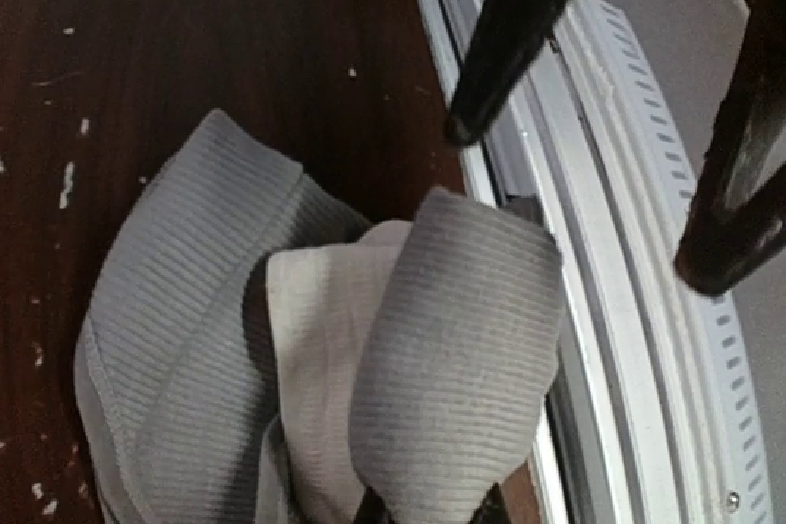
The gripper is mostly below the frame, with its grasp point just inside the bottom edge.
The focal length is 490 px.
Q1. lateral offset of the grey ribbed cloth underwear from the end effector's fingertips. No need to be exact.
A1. 2 in left

